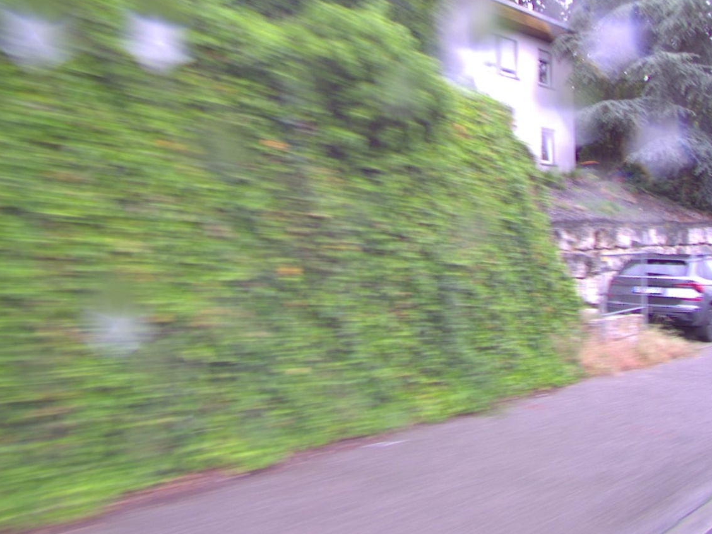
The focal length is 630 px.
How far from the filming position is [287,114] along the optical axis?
532 cm

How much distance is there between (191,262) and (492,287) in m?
3.80

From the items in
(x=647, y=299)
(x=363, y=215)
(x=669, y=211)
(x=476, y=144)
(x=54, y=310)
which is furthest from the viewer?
(x=669, y=211)

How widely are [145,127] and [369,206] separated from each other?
7.20ft

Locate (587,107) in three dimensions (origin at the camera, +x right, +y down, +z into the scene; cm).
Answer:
(690, -463, 1960)

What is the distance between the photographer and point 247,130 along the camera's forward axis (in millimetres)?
5149

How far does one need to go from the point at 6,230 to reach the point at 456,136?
17.8 ft

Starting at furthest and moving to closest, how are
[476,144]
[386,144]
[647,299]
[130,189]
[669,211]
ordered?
1. [669,211]
2. [647,299]
3. [476,144]
4. [386,144]
5. [130,189]

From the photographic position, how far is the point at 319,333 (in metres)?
5.05

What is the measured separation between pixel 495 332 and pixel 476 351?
1.20ft

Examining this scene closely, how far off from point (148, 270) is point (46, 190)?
2.66 feet

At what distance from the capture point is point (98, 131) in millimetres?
4086

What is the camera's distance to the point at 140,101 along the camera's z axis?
454 cm

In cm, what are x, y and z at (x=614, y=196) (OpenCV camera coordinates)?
(707, -187, 1807)

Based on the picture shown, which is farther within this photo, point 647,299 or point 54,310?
point 647,299

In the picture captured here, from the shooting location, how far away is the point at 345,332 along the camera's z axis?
17.2ft

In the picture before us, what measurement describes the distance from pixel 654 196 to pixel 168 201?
19.6 meters

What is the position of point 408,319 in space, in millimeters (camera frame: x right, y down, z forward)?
(473, 473, 5940)

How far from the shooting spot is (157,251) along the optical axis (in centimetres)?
420

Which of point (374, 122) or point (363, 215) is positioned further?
point (374, 122)

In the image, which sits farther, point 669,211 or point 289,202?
point 669,211

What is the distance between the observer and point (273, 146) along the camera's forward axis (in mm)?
5264

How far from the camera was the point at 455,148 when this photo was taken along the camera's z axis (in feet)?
23.9
